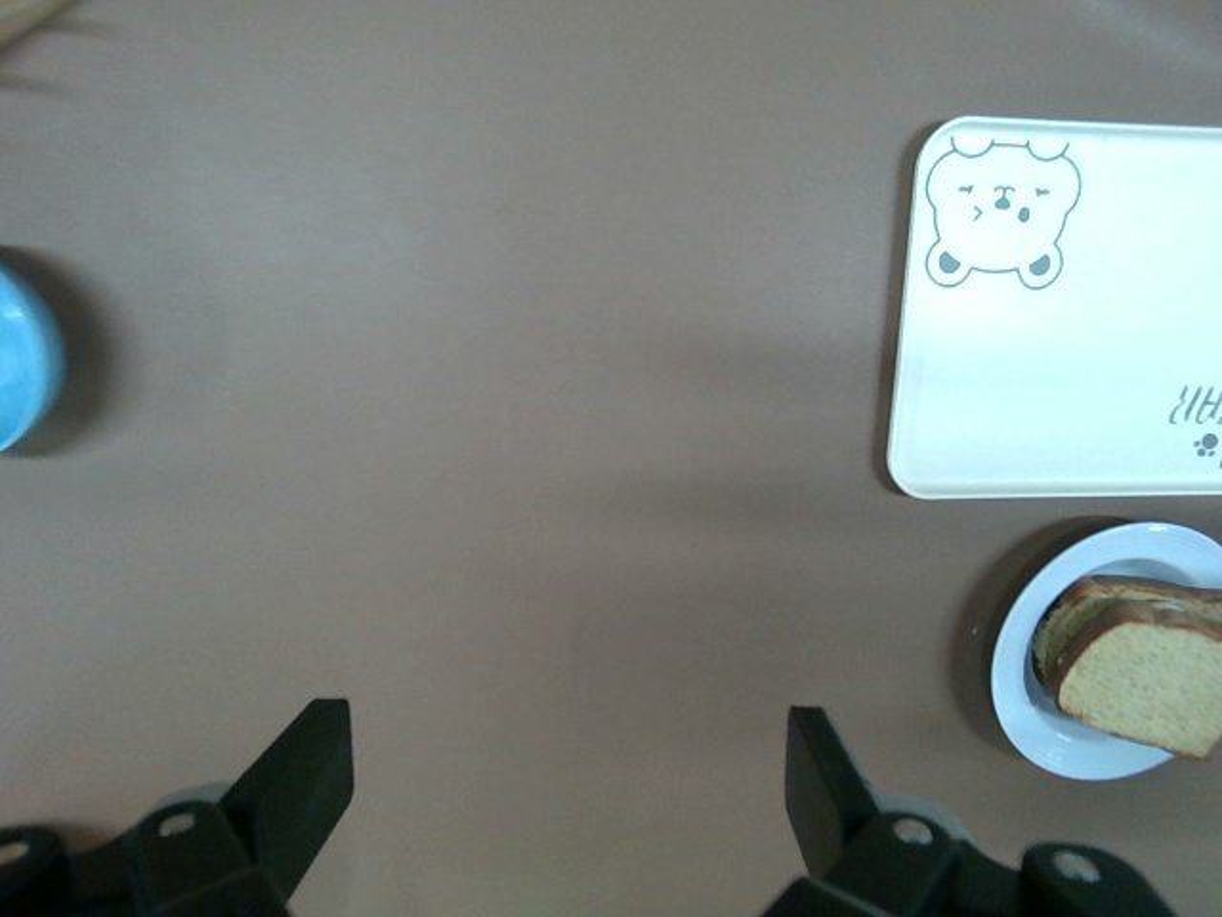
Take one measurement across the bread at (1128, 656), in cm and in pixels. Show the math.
Real size ≈ 12.0 cm
Endpoints: (1128, 579), (1128, 738)
Size in pixels = 738 − 579 = 159 px
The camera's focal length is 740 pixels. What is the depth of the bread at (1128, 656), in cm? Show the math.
Depth = focal length × real size / size in pixels = 740 × 12.0 / 159 = 55.8 cm
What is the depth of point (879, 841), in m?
0.104
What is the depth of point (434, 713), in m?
0.560
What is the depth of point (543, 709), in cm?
56.8
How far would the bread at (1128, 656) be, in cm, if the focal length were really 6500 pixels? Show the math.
Depth = focal length × real size / size in pixels = 6500 × 12.0 / 159 = 490.6 cm
